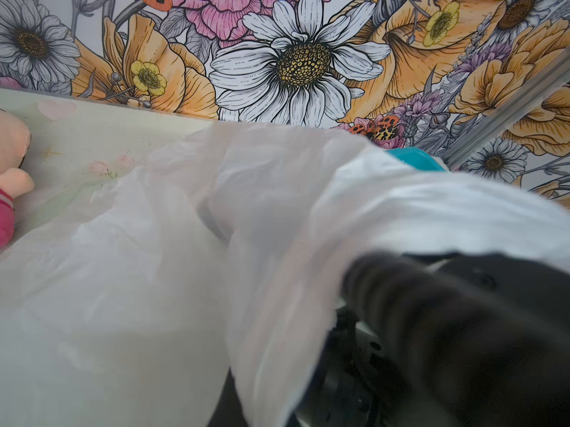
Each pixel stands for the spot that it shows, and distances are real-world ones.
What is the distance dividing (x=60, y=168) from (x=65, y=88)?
0.190m

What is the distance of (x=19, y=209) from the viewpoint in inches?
9.92

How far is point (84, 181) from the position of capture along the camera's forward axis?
302 mm

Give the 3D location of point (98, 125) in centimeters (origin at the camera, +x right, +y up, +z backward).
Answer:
(-30.9, 13.7, -35.8)

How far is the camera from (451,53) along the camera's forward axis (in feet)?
1.722

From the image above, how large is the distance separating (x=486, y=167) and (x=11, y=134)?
100.1 cm

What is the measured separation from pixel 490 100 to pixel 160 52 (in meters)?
0.774

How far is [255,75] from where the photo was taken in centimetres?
45.3

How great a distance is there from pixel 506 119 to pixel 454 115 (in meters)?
0.129

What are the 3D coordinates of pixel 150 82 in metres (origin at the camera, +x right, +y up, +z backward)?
(-0.250, 0.227, -0.409)

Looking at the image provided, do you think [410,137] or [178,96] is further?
[410,137]

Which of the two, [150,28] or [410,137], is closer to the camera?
[150,28]

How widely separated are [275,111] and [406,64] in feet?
0.921

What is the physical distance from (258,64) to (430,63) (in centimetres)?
36.5

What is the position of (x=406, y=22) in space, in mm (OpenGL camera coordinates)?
(214, 321, -452)

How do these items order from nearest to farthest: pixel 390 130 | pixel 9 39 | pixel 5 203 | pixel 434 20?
pixel 5 203 < pixel 9 39 < pixel 434 20 < pixel 390 130

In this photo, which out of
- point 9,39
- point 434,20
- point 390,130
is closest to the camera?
point 9,39

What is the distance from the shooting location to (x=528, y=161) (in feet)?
2.183

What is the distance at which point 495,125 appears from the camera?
703 mm

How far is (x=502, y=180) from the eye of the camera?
0.709 metres

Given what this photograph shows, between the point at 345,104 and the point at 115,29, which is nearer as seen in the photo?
the point at 115,29

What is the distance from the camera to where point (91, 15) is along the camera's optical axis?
0.315 metres

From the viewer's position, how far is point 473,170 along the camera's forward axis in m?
0.766
